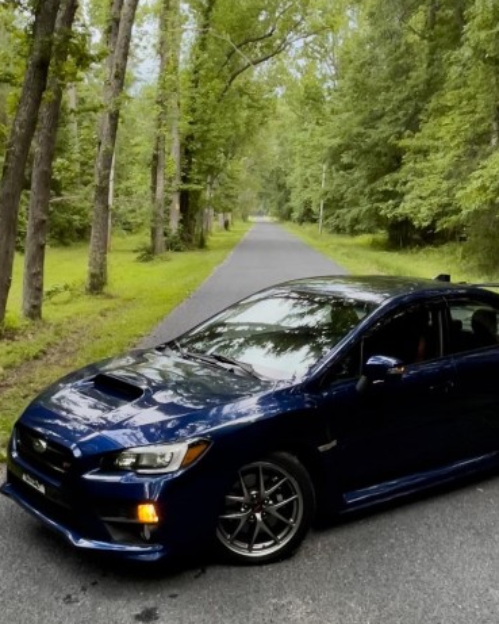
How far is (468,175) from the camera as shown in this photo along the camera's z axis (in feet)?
61.1

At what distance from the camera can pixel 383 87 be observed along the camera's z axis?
84.8 ft

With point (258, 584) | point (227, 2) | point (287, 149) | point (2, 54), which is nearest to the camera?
point (258, 584)

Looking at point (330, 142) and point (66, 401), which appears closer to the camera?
point (66, 401)

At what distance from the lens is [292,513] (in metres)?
3.99

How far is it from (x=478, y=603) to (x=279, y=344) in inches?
75.8

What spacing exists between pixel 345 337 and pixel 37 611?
86.7 inches

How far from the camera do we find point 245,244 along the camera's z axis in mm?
35492

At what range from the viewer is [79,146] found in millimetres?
20947

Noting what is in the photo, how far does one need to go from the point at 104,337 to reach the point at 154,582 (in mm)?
7087

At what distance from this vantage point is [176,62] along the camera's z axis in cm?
2166

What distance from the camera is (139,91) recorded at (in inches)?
954

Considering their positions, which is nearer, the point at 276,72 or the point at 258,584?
the point at 258,584

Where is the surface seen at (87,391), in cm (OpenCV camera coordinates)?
(-99, 46, 434)

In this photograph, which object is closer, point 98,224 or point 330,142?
point 98,224

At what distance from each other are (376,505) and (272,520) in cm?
75

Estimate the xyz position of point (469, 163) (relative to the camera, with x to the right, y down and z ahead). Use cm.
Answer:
(672, -454, 1904)

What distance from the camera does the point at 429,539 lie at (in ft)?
13.7

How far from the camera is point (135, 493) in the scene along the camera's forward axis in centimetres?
358

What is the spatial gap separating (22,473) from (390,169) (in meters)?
25.5

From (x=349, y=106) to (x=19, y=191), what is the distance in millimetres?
20949

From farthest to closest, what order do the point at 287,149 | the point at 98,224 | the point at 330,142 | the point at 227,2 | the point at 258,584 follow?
the point at 287,149 → the point at 330,142 → the point at 227,2 → the point at 98,224 → the point at 258,584

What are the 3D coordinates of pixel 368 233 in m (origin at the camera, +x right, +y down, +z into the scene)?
(6.16, -4.10, 33.13)
